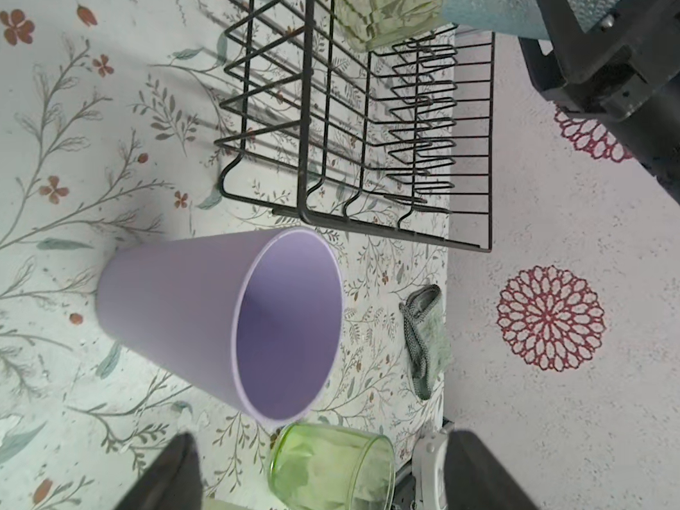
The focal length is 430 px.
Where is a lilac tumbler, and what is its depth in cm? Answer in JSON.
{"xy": [226, 305], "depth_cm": 17.7}
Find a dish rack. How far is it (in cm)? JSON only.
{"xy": [375, 126], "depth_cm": 55.7}
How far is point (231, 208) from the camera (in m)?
0.345
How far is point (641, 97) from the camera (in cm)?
21.5
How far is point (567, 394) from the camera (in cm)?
73.5
